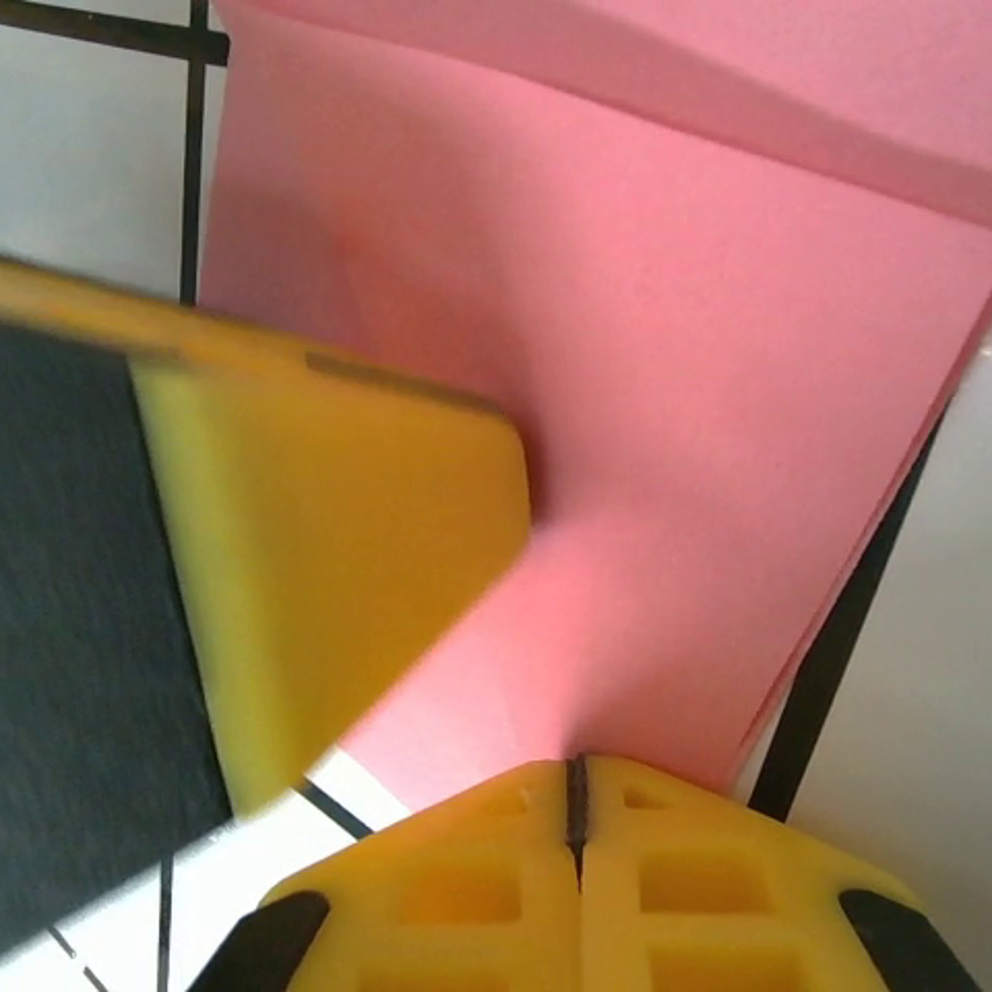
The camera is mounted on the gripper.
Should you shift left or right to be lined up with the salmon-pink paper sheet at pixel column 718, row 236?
Right
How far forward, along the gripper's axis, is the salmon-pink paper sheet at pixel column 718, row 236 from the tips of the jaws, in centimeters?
0.8 cm
